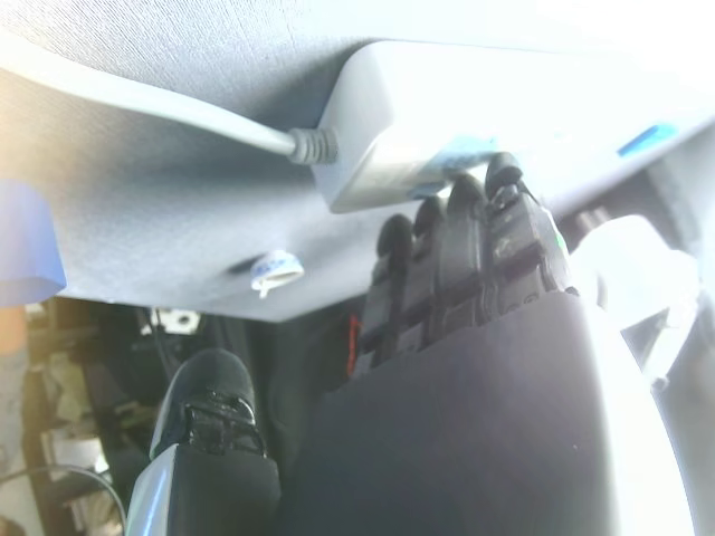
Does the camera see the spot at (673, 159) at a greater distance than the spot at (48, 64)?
Yes.
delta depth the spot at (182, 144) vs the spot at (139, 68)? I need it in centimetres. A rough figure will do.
Depth difference is 4cm.
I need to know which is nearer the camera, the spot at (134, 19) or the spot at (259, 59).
The spot at (134, 19) is in front.
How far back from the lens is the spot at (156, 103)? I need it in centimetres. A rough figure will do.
Its depth is about 10cm.
